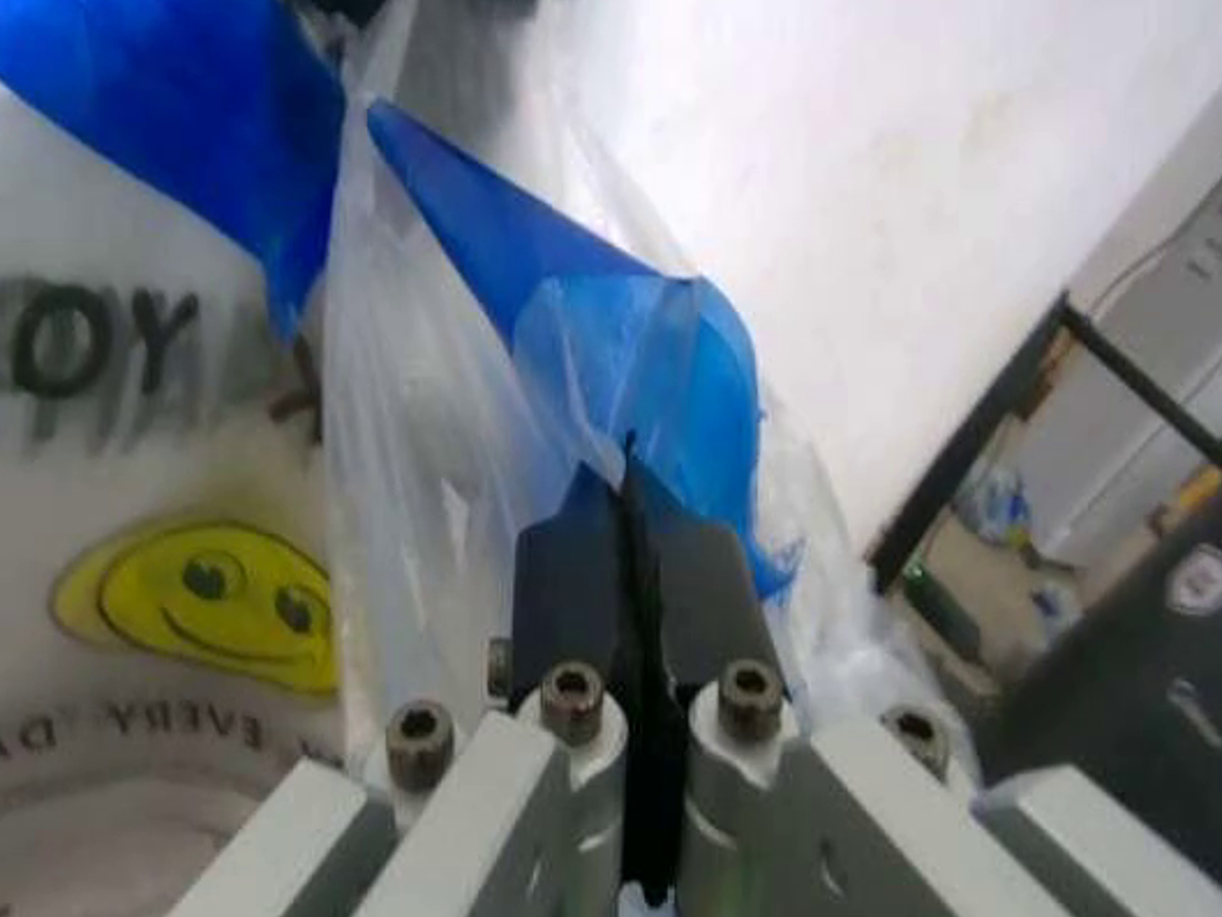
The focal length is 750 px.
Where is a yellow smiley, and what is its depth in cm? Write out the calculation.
Location: (220, 594)
Endpoints: (189, 660), (222, 523)
Size in the image = sqrt((222 - 189)**2 + (660 - 523)**2) = 141 px
Physical size ~ 5.5 cm
Distance from the camera = focal length * physical size / size in the image = 750 * 5.5 / 141 = 29.3 cm
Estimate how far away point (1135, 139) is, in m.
0.455
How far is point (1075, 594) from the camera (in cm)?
255.0
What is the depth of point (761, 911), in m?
0.089
